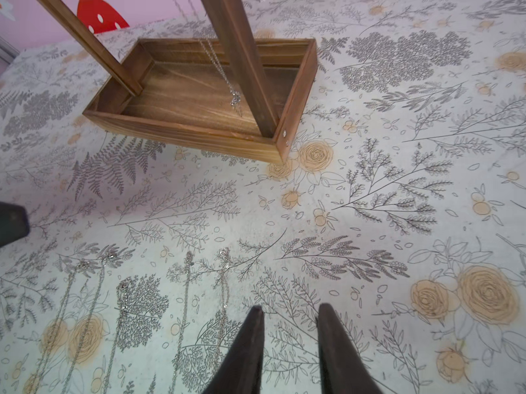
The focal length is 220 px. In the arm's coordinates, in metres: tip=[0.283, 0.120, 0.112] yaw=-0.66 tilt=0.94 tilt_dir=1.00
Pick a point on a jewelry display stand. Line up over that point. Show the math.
Jewelry display stand: pixel (162, 99)
Where the gripper would land: (303, 317)
Error right in the image ≈ -0.194 m
Error up in the image ≈ 0.253 m
Image right, in the arm's axes = (cos(yaw), sin(yaw)) = (cos(-0.66), sin(-0.66)) = (0.790, -0.613)
Image up, in the arm's axes = (-sin(yaw), cos(yaw)) = (0.613, 0.790)
Move = error right * image right + error up * image up = -0.194 * (0.790, -0.613) + 0.253 * (0.613, 0.790) = (0.002, 0.319) m
Target = tip + move = (0.283, 0.120) + (0.002, 0.319) = (0.285, 0.439) m
Length of the move = sqrt(0.002^2 + 0.319^2) = 0.319 m
Lined up before moving (within 0.02 m)? 0.319 >= 0.02, so no
